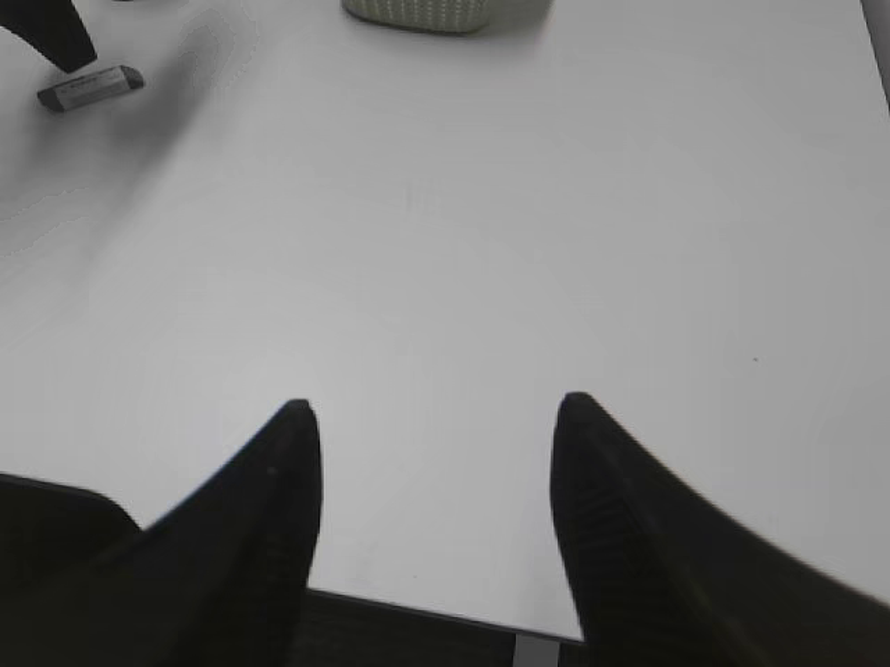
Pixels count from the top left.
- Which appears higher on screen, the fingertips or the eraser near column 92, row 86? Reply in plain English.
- The eraser near column 92, row 86 is higher in the picture.
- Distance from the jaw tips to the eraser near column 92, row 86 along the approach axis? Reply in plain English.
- Ignoring sideways offset, the eraser near column 92, row 86 is ahead of the fingertips along the tool axis by 37 centimeters.
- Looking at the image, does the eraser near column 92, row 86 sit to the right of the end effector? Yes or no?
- No
